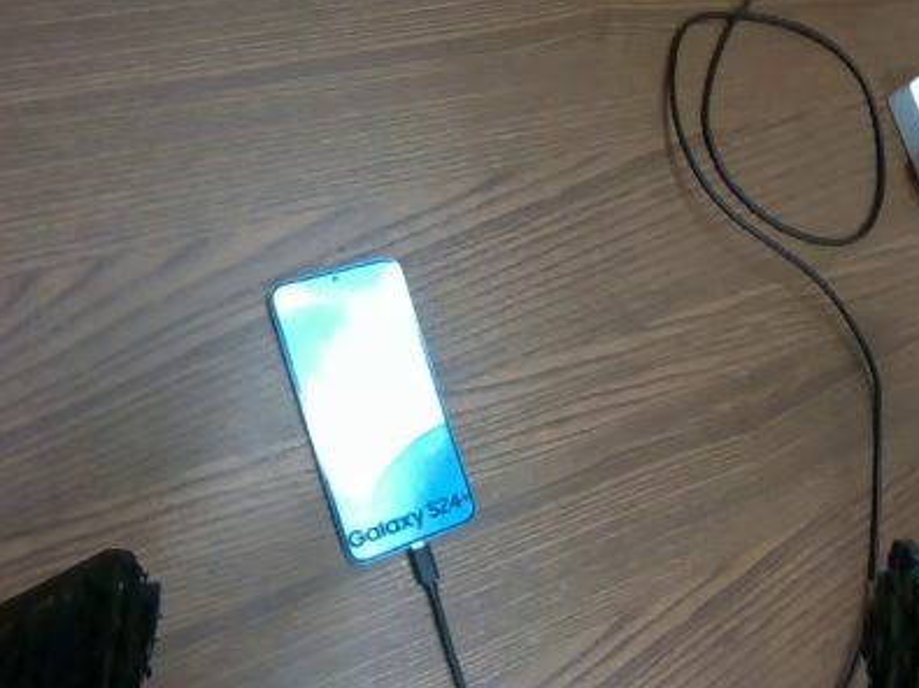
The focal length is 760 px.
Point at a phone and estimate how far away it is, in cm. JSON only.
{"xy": [399, 496], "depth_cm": 41.4}
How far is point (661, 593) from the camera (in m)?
0.469
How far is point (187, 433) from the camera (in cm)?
38.9
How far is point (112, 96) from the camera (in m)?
0.406
